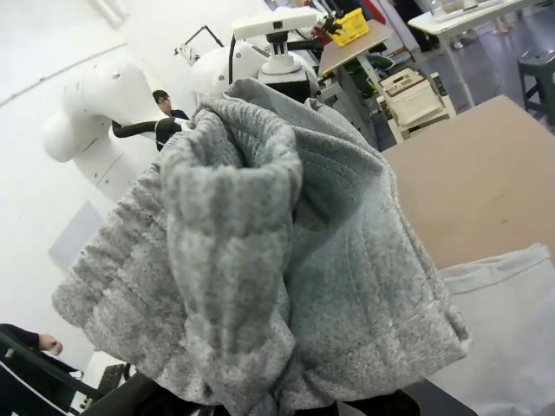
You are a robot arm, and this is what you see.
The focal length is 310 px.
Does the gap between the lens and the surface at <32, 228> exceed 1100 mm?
Yep.
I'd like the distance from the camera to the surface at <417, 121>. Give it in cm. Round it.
Maybe 161 cm.
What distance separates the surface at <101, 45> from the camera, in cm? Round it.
Looks like 331 cm.
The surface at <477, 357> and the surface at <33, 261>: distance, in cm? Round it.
Around 287 cm, point to point.
